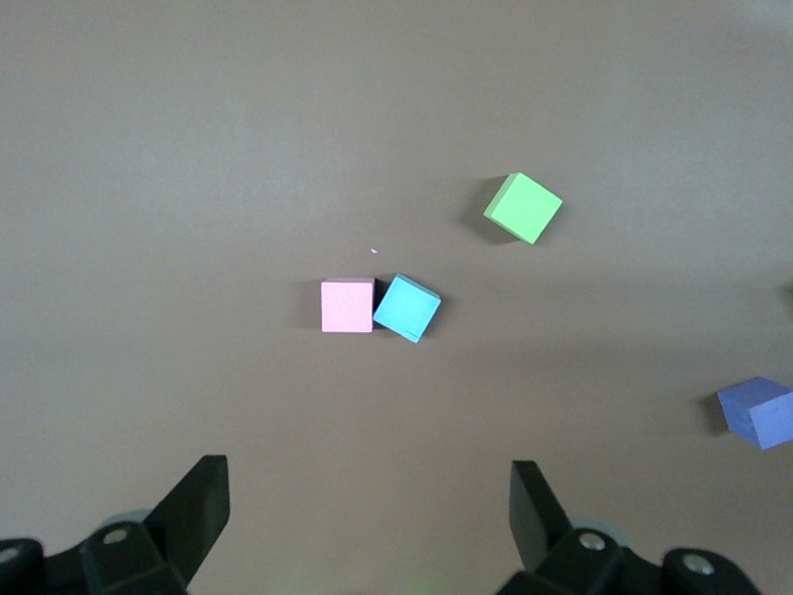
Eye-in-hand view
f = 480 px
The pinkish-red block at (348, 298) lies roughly 41.1 cm from the fingertips.
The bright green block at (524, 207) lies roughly 44.9 cm from the fingertips.
